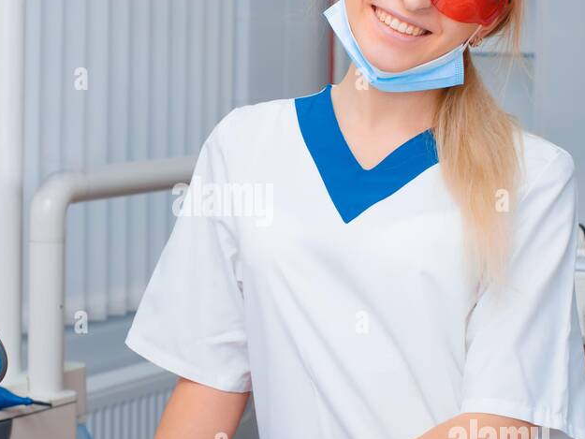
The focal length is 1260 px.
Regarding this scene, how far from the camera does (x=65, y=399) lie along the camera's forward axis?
1987 mm

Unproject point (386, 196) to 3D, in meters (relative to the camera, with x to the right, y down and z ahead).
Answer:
(0.09, -0.02, 1.29)

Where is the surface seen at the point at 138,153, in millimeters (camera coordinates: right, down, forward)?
(-365, -155, 2971)

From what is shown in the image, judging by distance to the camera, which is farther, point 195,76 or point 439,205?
point 195,76

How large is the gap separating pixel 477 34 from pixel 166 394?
1.92m

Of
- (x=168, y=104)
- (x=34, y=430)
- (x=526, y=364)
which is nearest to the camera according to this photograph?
(x=526, y=364)

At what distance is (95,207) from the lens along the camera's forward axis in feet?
9.43

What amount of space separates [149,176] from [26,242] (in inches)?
22.2

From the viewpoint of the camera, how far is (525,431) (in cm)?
121

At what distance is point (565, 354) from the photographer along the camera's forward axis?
1.24m

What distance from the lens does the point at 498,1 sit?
1.27 meters

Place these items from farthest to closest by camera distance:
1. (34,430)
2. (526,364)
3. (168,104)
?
(168,104), (34,430), (526,364)

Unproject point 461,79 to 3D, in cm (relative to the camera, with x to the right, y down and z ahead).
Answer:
(17, -14, 129)

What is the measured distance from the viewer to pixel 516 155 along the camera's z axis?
125cm

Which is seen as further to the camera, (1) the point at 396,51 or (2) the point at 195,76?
(2) the point at 195,76

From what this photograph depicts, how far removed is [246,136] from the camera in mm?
1362

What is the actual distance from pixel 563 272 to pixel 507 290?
0.21 ft

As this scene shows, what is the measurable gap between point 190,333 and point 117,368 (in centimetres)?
167

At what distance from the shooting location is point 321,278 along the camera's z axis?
4.24 feet

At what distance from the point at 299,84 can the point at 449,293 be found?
7.84ft

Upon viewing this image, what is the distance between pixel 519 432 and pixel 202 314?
35 centimetres

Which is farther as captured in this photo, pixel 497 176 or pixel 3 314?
pixel 3 314

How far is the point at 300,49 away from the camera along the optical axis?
3560 millimetres
